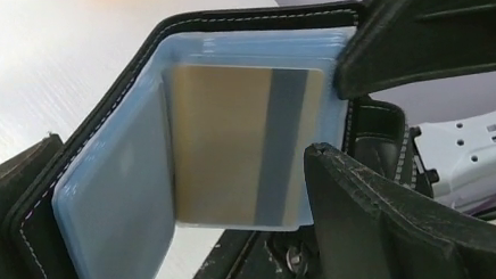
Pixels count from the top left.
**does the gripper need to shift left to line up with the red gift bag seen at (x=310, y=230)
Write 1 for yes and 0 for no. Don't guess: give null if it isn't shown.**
null

